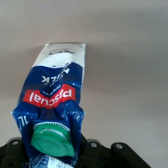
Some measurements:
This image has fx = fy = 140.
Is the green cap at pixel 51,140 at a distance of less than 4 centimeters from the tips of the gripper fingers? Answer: No.
